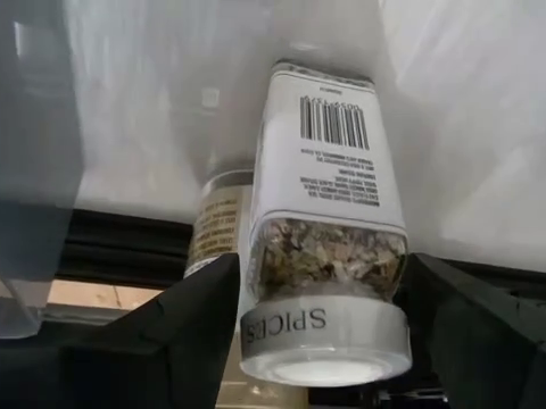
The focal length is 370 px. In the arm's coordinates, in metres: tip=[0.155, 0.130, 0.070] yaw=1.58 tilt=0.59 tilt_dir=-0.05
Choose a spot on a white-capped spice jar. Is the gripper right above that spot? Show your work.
White-capped spice jar: pixel (324, 245)
Where the gripper would land: (329, 272)
Gap right in the picture ~ -0.003 m
Gap up in the picture ~ 0.021 m
Picture right, in the arm's axes = (cos(yaw), sin(yaw)) = (cos(1.58), sin(1.58)) = (-0.009, 1.000)
Picture up, in the arm's axes = (-sin(yaw), cos(yaw)) = (-1.000, -0.009)
Move = gap right * picture right + gap up * picture up = -0.003 * (-0.009, 1.000) + 0.021 * (-1.000, -0.009) = (-0.021, -0.003) m
Goal = tip + move = (0.155, 0.130) + (-0.021, -0.003) = (0.134, 0.127) m
Distance to move = sqrt((-0.021)**2 + (-0.003)**2) = 0.021 m
Lined up (within 0.02 m)? 0.021 >= 0.02, so no
